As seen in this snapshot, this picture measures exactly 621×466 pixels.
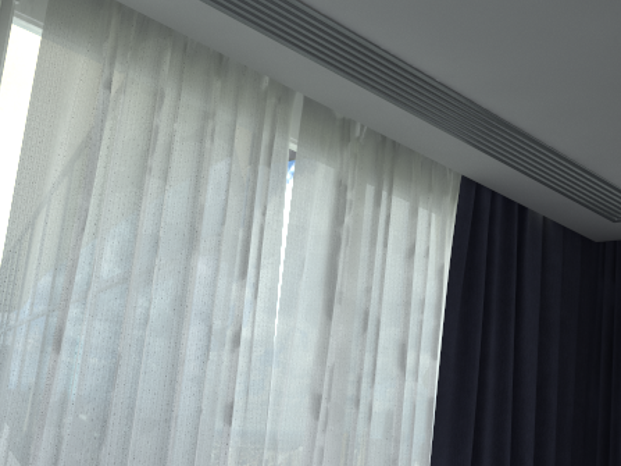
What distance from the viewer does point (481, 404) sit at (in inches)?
198

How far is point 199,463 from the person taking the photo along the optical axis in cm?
389

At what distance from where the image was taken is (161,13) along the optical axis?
3735 mm

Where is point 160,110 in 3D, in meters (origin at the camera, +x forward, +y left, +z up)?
(3.81, 0.47, 0.38)

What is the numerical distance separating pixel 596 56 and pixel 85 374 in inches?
70.8

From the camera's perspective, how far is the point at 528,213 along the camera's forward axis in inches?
212

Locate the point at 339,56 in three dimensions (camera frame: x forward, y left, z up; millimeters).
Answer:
(3913, -94, 566)

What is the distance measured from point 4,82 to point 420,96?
4.54 feet

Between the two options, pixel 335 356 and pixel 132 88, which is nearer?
pixel 132 88

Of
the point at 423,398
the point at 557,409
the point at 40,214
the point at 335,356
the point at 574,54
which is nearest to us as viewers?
the point at 40,214

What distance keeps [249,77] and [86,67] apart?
69 centimetres

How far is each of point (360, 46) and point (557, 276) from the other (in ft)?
6.90

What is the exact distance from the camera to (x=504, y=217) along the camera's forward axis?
5.30 m

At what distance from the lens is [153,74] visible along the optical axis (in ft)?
12.5

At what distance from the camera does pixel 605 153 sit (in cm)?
457

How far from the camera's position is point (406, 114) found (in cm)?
438

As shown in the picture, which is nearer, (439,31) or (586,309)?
(439,31)

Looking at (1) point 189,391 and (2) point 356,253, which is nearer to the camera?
(1) point 189,391

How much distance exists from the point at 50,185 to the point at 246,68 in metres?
0.90

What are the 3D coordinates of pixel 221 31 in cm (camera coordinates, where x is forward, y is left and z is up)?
(382, 28, 63)

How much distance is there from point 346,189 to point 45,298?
1.36 metres

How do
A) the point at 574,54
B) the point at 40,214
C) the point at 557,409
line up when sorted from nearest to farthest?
the point at 40,214
the point at 574,54
the point at 557,409

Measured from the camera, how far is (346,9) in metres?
3.57
